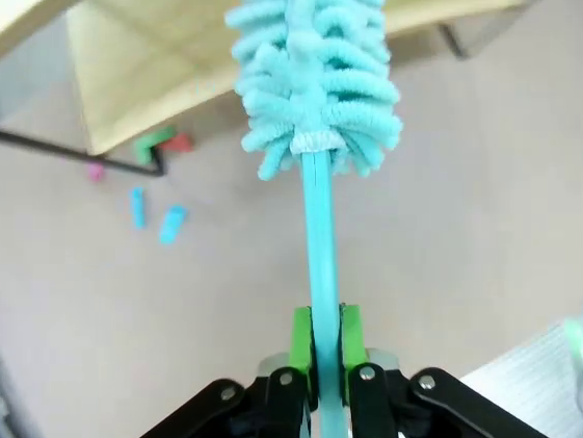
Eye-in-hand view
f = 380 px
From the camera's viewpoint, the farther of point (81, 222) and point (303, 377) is point (81, 222).
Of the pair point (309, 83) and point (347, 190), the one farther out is point (347, 190).
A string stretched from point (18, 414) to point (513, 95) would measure 93.6 centimeters.
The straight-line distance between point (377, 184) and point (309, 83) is 32.4 centimeters.
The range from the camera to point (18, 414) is 48.0 centimeters.
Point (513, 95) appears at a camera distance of 42.0 centimeters.
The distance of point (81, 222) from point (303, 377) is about 44.2 centimeters.
